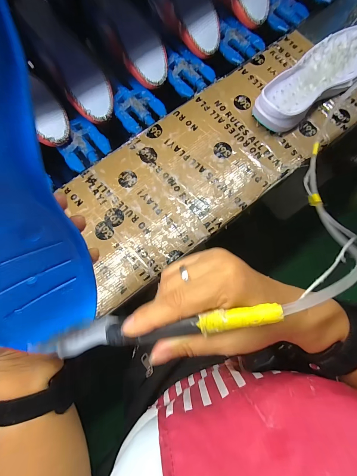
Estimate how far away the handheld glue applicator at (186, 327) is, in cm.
17.0
